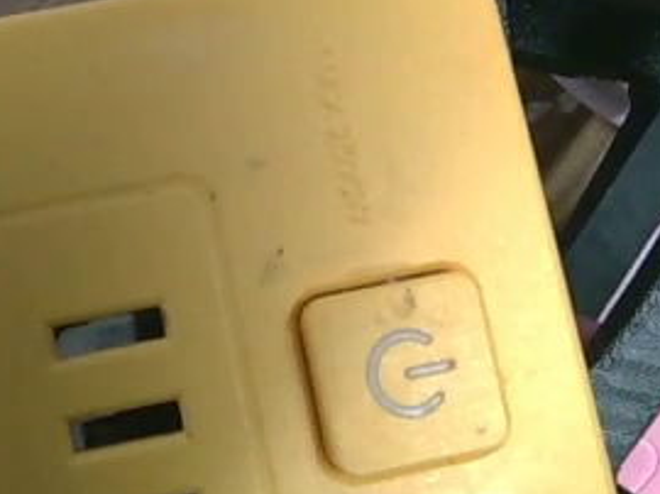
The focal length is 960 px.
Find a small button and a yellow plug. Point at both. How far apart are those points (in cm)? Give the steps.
Small button: at (409, 397), depth: about 6.6 cm
Yellow plug: at (152, 416), depth: about 6.6 cm
Offset across the image: about 1.8 cm
Depth offset = 6.6 - 6.6 = 0.0 cm
Distance = sqrt(offset across the image^2 + depth offset^2) = sqrt(1.8^2 + 0.0^2) = 1.8 cm
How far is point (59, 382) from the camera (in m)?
0.07
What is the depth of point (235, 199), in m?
0.07
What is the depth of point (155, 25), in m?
0.07
